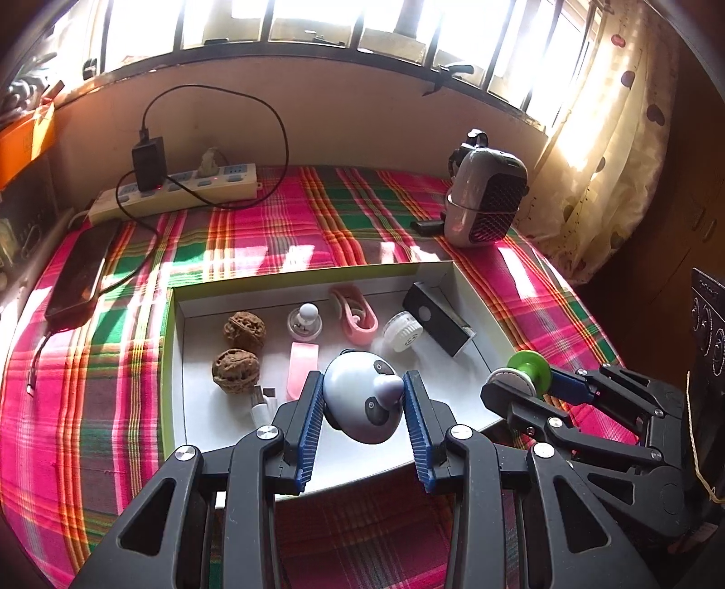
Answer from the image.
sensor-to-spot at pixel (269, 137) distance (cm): 37
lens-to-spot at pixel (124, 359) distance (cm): 15
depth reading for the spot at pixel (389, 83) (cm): 35
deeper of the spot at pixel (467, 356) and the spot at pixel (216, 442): spot at pixel (467, 356)
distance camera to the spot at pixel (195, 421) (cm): 14
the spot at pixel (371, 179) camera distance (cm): 44
